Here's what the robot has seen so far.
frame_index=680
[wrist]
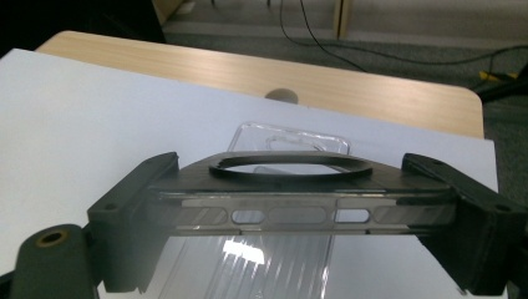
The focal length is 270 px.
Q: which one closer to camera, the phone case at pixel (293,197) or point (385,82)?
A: Should be the phone case at pixel (293,197).
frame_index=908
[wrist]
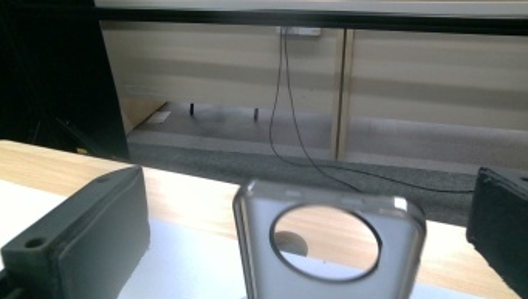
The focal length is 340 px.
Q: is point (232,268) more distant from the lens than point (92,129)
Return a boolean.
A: False
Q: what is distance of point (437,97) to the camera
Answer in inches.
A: Roughly 51.2 inches.
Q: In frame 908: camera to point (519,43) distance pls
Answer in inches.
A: Roughly 43.9 inches from the viewpoint.
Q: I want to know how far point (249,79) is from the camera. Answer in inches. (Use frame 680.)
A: The camera is 16.8 inches from point (249,79).
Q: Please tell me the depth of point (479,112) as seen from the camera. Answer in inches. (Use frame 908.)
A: That's 50.5 inches.
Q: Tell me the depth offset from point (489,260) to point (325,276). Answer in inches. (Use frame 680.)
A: Around 6.6 inches deeper.
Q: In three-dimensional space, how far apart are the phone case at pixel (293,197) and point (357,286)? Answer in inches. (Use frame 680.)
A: About 7.9 inches, straight-line.
